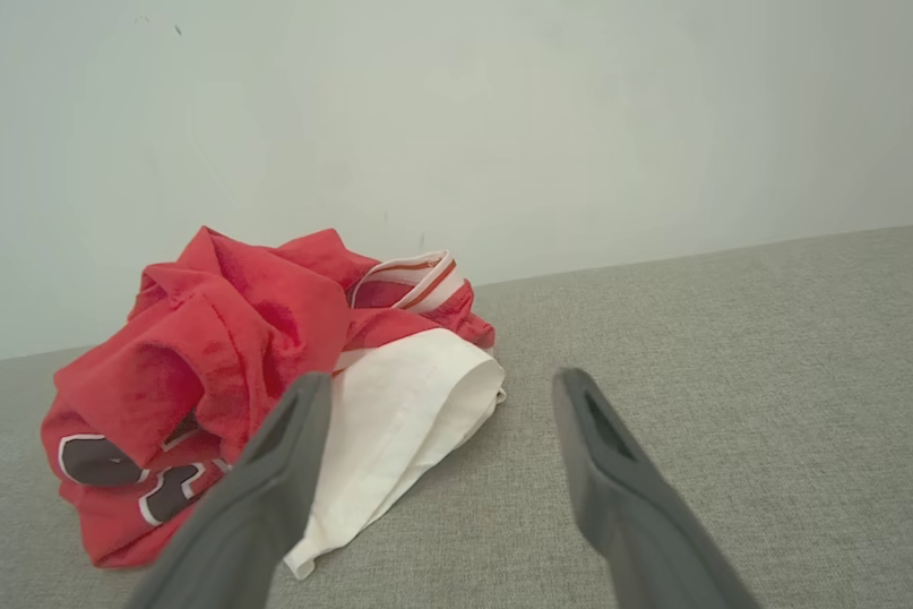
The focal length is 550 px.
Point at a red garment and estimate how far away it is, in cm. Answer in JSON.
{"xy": [251, 314], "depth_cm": 20.1}
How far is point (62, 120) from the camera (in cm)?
57.3
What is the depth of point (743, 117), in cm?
51.8
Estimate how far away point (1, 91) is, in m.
0.56
